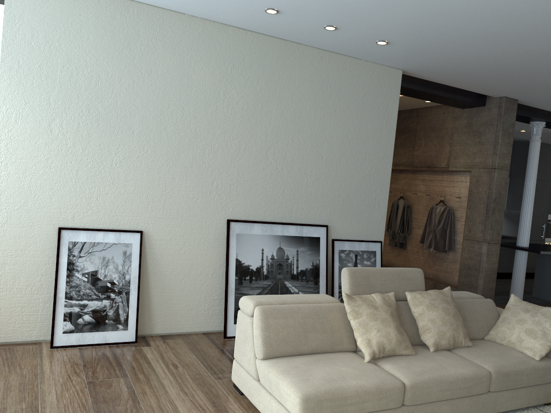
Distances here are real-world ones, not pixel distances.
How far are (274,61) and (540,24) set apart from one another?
2.35 metres

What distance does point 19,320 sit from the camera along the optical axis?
3.96 meters

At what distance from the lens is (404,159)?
7986 mm

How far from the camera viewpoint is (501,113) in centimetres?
639

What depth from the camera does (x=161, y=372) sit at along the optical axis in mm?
3672

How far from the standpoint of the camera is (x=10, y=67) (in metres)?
3.78

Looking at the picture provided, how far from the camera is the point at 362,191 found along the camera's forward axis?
5.44 metres

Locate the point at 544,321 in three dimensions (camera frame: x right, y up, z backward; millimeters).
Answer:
(2146, -922, -3810)

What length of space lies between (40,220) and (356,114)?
11.0ft

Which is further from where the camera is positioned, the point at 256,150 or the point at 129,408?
the point at 256,150

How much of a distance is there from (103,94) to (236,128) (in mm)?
1254

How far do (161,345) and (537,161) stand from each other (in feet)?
20.7

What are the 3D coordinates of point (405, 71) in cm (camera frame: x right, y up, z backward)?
(153, 159, -562)

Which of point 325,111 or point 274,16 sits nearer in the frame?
point 274,16

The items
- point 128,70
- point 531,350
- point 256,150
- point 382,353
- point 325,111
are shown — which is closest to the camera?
point 382,353

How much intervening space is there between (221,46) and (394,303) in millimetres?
2816

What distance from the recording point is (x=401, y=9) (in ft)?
12.4

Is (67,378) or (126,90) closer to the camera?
(67,378)

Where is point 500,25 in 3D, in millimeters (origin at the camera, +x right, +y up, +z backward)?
(1828, 1478, -3883)

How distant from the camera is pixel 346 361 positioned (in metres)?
3.21

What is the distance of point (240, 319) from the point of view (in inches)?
136

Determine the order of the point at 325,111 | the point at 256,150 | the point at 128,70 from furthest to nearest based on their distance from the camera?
the point at 325,111 > the point at 256,150 > the point at 128,70

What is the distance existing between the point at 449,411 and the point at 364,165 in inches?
114
